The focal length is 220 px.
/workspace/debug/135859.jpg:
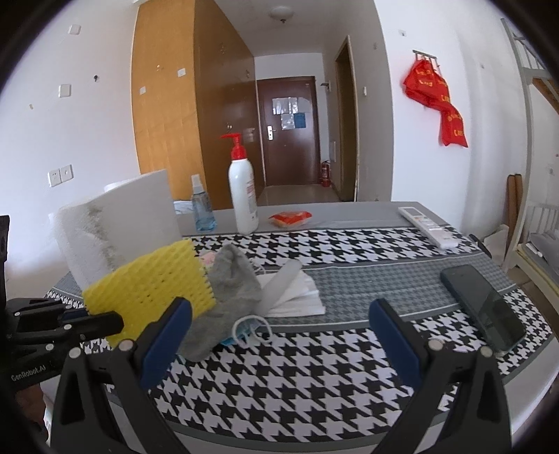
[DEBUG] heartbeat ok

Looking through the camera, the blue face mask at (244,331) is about 0.7 feet away.
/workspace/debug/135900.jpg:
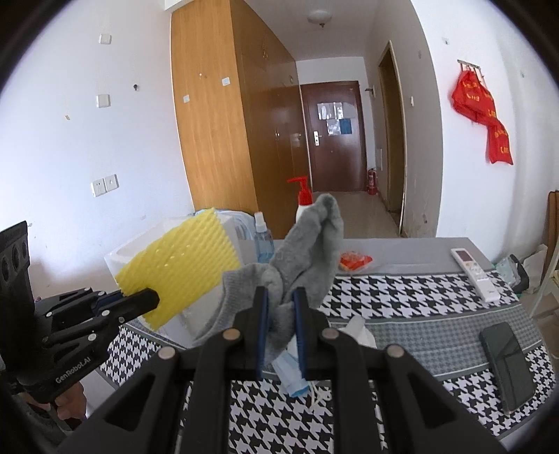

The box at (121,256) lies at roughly 0.8 feet from the camera.
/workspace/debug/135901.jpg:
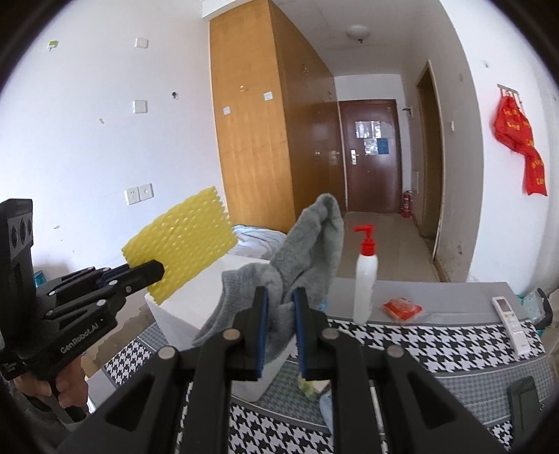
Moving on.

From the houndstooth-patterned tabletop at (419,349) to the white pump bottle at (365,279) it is 0.6 feet.
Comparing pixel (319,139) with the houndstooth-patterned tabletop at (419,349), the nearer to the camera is the houndstooth-patterned tabletop at (419,349).
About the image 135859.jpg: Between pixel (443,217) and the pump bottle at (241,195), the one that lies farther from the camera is pixel (443,217).
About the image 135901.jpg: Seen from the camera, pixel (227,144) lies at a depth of 4.9 feet.
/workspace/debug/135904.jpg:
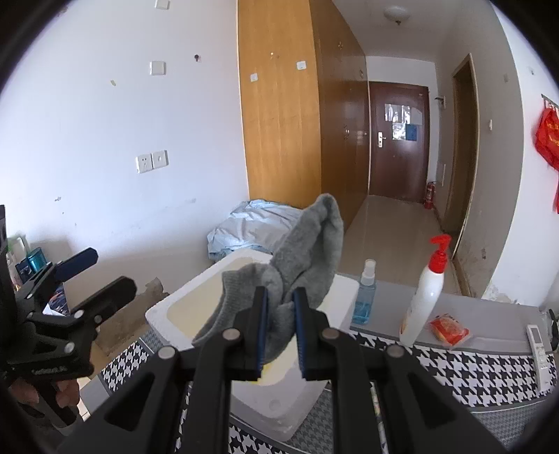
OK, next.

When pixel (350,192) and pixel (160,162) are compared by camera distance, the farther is pixel (350,192).
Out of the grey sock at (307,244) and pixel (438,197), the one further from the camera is pixel (438,197).
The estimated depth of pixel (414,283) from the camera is 4.8 feet.
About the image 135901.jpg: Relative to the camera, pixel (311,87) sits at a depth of 5.8 feet.
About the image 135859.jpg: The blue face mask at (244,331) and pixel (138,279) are 0.4 feet apart.
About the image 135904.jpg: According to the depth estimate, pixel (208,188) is 4.2 feet from the camera.
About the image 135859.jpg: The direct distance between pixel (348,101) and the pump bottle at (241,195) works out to 8.5 feet.
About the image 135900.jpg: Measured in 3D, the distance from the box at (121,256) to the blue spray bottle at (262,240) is 0.9 feet.
